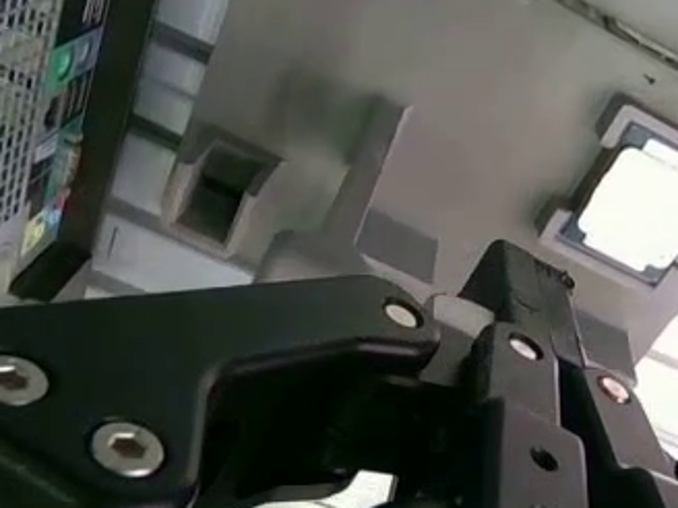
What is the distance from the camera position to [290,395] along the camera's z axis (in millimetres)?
103

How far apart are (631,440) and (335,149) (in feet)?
0.78

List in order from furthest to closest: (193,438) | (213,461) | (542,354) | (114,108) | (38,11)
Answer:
(114,108)
(38,11)
(542,354)
(213,461)
(193,438)

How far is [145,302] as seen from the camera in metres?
0.10

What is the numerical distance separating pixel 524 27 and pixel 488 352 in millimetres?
209

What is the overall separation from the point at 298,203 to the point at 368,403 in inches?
9.46

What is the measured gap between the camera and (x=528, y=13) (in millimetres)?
297

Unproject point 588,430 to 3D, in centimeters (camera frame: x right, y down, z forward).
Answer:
(3.6, 2.6, 11.3)

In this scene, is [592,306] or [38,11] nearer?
[38,11]

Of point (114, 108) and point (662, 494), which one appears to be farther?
point (114, 108)

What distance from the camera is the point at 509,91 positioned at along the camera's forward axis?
310 millimetres

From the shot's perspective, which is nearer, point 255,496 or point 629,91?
point 255,496

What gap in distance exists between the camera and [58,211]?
1.146ft

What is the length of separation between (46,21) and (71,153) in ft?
0.23

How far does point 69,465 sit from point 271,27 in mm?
267

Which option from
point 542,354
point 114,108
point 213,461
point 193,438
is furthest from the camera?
point 114,108

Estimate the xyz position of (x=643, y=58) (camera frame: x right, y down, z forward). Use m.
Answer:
(0.112, -0.072, 0.295)

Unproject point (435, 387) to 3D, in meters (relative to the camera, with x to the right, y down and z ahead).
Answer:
(0.014, 0.019, 0.114)

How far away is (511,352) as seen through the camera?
12.2cm

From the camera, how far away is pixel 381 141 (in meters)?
0.29

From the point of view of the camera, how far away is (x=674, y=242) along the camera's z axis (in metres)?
0.31

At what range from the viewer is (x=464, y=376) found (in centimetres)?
11.8

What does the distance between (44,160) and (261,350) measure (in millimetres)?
241
